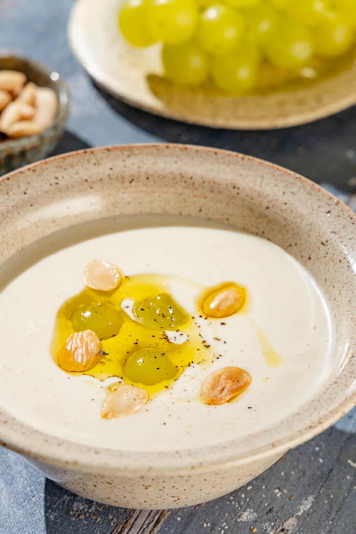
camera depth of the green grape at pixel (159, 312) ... 37cm
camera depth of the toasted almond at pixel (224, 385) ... 33cm
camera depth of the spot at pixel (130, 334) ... 36cm
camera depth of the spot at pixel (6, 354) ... 35cm
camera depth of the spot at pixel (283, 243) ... 39cm
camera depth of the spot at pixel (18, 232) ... 39cm
